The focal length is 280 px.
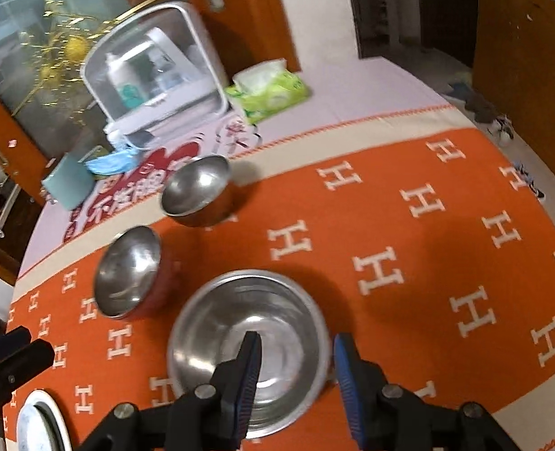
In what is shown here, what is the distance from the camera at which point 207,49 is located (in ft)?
1.471

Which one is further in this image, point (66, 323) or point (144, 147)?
point (144, 147)

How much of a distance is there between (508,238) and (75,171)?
83.0 cm

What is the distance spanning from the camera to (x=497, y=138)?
4.087 feet

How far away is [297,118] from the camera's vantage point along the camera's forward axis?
1.572ft

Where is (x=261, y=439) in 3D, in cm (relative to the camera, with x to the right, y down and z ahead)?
(-1.9, 19.9, 20.3)

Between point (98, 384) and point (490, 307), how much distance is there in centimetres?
50.0

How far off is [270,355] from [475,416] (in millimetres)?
220

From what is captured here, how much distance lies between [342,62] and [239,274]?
616 millimetres

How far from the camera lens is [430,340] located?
215mm

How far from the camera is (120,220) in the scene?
462 mm

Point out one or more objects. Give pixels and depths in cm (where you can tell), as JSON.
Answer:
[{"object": "white plate", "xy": [42, 435]}, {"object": "shallow bowl", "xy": [282, 342], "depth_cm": 24.7}]

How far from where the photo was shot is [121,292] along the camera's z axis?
0.310 m

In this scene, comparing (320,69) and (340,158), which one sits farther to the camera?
(320,69)

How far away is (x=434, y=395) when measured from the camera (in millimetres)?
183

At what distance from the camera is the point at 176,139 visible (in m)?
0.572

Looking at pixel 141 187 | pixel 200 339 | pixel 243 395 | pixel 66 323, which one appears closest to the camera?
pixel 243 395

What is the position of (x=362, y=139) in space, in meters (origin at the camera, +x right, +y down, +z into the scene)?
(0.128, -0.136, 0.400)
